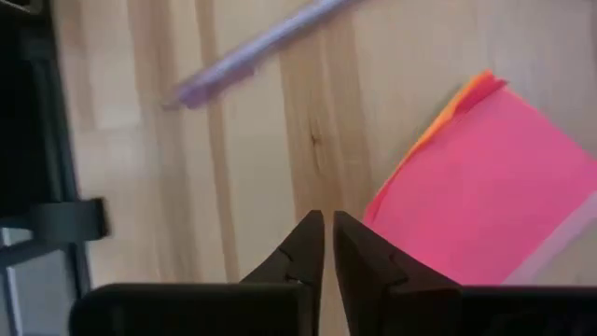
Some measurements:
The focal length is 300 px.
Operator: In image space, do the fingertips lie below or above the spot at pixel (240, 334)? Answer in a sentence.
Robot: In the photo, the fingertips are above the spot at pixel (240, 334).
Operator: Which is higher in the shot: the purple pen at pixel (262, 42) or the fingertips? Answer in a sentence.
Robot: The purple pen at pixel (262, 42) is higher in the shot.
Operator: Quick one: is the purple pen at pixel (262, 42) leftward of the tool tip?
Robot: yes
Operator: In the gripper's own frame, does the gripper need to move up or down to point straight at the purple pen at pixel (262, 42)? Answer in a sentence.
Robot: Go up.
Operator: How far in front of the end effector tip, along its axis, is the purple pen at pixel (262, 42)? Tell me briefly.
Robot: Approximately 7.0 cm.
